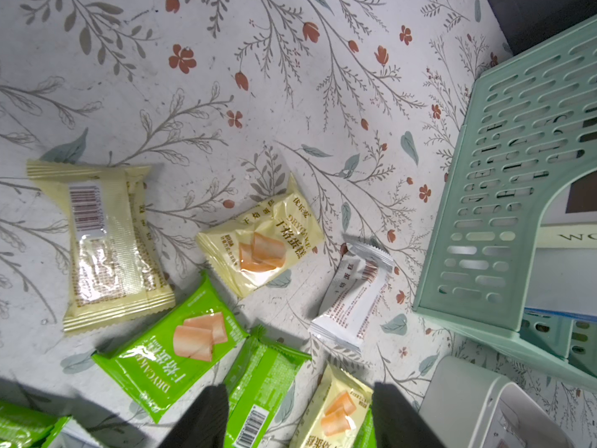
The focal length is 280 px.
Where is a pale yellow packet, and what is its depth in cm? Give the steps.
Pixel: (325, 434)
Edges: (301, 419), (352, 446)
Size in pixels = sqrt((352 - 301)^2 + (446 - 419)^2) = 58 px
Real size: about 4.5 cm
Depth = focal length * real size / size in pixels = 280 * 4.5 / 58 = 21.7 cm
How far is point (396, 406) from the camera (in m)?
0.080
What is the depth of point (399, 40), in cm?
26.8
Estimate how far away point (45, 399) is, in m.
0.152
